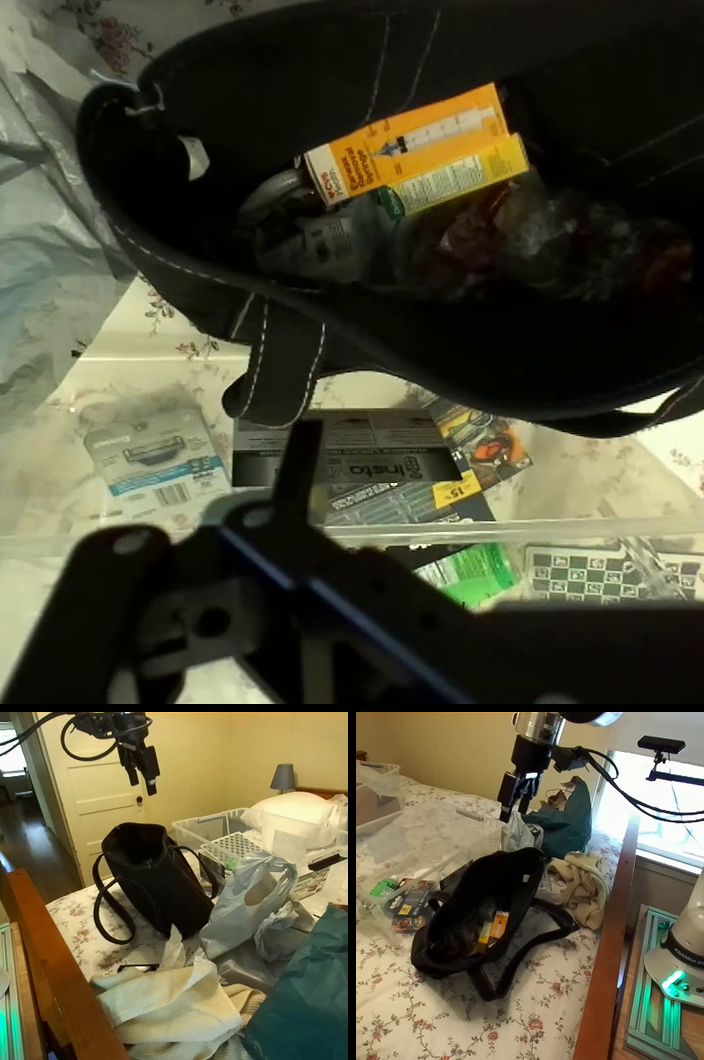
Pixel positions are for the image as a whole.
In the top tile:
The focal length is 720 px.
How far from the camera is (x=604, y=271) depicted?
50.7cm

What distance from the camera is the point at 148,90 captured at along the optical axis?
257 mm

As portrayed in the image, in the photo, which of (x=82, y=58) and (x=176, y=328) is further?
(x=176, y=328)

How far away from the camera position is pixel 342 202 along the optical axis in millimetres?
528

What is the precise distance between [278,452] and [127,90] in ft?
0.89

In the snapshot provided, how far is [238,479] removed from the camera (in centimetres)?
46.5

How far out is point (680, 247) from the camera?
18.93 inches

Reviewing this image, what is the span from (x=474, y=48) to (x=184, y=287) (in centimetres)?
20.7

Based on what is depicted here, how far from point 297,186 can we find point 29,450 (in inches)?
12.96

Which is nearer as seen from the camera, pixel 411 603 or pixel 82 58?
pixel 411 603

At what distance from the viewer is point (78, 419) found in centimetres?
65.6

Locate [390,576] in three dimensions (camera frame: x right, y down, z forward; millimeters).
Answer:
(5, 29, 92)

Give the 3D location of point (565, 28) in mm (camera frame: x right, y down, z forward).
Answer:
(106, -161, 351)

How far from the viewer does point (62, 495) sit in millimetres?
663

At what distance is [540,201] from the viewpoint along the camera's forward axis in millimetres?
520

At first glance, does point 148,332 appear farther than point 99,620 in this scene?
Yes

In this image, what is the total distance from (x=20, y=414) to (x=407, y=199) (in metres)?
0.29
